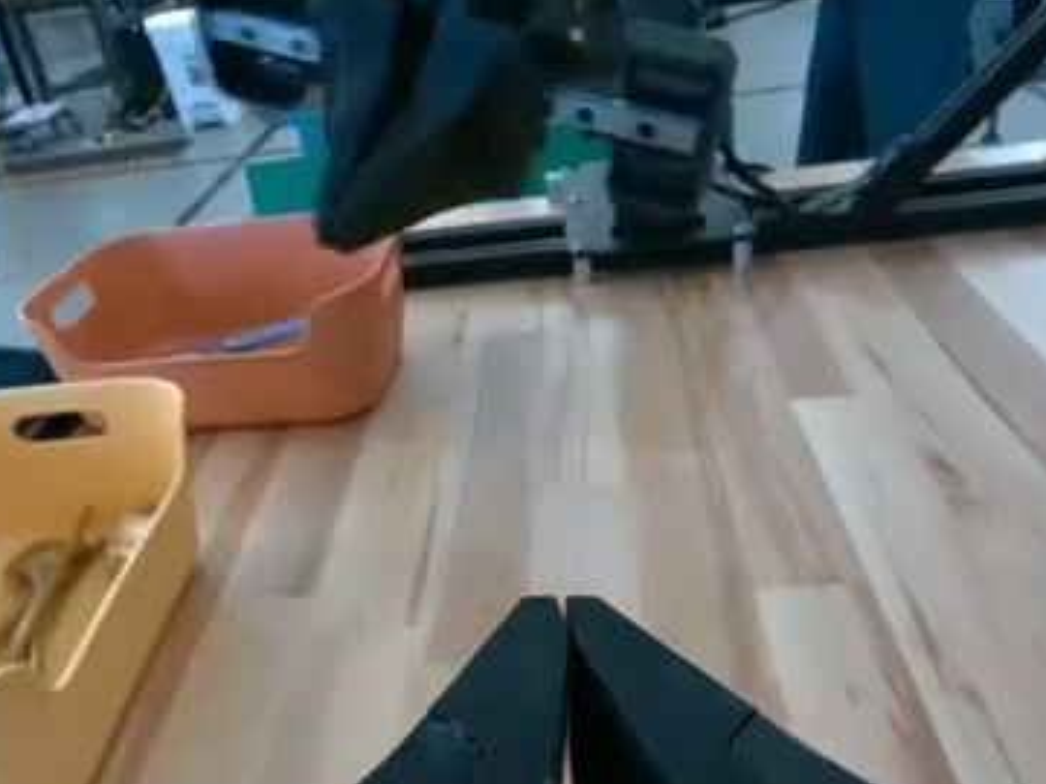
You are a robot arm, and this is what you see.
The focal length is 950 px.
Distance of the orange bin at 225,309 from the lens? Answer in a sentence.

It's about 63.2 cm away.

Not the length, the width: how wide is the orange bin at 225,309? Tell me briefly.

The orange bin at 225,309: about 20.4 cm.

